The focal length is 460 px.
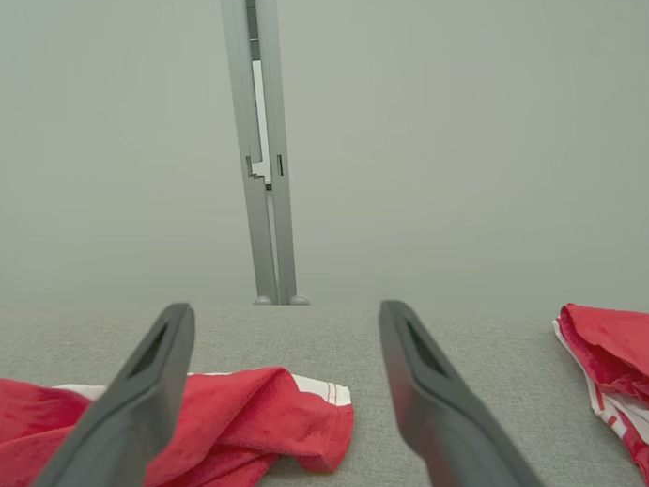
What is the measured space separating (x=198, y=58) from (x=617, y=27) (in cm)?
61.2

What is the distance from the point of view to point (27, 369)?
0.410 m

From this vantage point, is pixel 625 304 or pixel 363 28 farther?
pixel 625 304

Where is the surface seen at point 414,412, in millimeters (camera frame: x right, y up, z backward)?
(16, -31, -85)

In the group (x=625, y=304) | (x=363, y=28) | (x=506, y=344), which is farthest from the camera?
(x=625, y=304)

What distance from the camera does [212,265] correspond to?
87.9cm

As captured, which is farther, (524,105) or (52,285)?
(52,285)

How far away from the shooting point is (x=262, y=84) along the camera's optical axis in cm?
77.0

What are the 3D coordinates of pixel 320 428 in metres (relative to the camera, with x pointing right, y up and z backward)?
(-0.002, -0.116, -0.286)

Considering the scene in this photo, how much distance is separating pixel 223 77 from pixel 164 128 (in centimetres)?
13.7

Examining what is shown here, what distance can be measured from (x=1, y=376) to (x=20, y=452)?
0.270m

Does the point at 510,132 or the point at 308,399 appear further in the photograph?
the point at 510,132

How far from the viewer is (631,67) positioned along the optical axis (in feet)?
2.341

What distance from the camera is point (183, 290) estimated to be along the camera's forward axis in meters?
0.901

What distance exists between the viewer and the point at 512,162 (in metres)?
0.769

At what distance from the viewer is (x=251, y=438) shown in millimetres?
268

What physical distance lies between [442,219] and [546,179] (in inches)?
6.40

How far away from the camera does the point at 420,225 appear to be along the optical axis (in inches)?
32.06

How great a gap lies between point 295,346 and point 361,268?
430mm

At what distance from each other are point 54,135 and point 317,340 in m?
0.693

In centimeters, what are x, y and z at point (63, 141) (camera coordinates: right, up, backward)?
(-48.6, 19.2, -82.7)

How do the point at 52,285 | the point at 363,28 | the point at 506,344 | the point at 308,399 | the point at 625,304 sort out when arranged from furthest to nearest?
1. the point at 52,285
2. the point at 625,304
3. the point at 363,28
4. the point at 506,344
5. the point at 308,399

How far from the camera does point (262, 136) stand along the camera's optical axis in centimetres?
79.7
